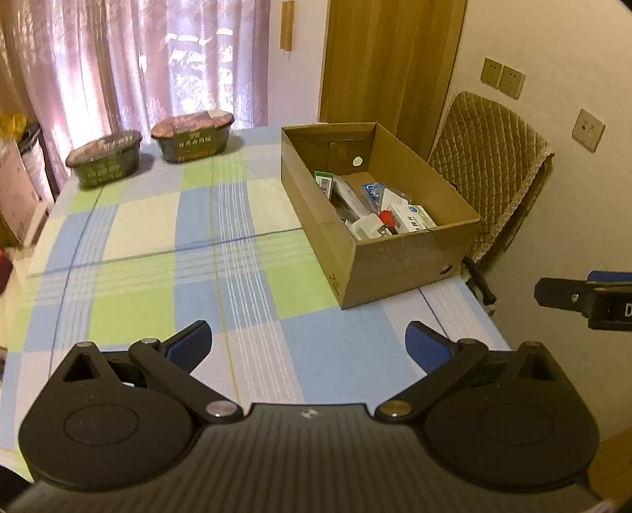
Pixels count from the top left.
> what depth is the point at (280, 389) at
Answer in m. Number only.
0.321
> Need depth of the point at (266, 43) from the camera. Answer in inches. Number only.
48.3
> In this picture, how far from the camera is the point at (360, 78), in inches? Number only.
32.1
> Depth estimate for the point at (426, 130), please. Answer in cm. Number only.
104.1
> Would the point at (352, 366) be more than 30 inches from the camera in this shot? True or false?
False.
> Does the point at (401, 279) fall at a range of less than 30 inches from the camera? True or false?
True.
